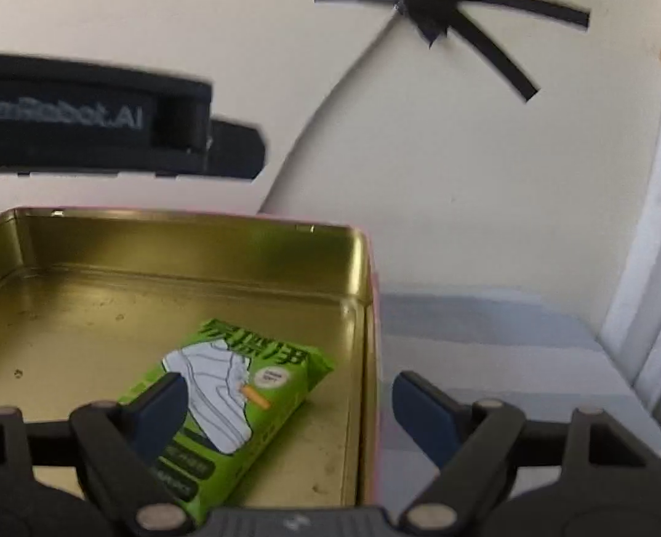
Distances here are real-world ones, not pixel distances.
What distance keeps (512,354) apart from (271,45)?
12.01 inches

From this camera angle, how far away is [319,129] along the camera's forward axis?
36.6 centimetres

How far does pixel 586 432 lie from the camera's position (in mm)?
77

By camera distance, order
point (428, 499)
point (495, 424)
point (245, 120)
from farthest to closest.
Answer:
point (245, 120)
point (495, 424)
point (428, 499)

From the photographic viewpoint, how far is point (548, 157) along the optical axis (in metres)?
0.37

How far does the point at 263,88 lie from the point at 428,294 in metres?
0.23

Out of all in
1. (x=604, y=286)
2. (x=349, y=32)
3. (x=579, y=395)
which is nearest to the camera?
(x=579, y=395)

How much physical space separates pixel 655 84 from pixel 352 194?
1.049 ft

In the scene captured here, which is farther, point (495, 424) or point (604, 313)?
point (604, 313)

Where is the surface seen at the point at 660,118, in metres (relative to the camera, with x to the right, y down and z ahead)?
(0.323, -0.145, 0.343)

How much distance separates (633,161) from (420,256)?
0.24 meters

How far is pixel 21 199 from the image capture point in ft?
1.29

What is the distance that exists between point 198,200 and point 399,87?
0.20 meters

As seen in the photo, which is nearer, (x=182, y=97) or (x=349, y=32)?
(x=182, y=97)

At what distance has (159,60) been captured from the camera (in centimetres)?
34.0

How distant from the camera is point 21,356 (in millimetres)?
233

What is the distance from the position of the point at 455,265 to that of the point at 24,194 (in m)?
0.43

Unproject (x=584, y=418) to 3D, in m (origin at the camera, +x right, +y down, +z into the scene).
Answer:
(0.054, 0.031, 0.082)

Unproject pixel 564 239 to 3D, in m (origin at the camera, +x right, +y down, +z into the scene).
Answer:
(0.225, -0.028, 0.400)

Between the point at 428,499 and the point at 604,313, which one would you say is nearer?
the point at 428,499

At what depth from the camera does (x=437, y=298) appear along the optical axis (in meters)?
0.40

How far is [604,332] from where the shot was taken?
436 millimetres

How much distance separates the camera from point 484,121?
35.8cm
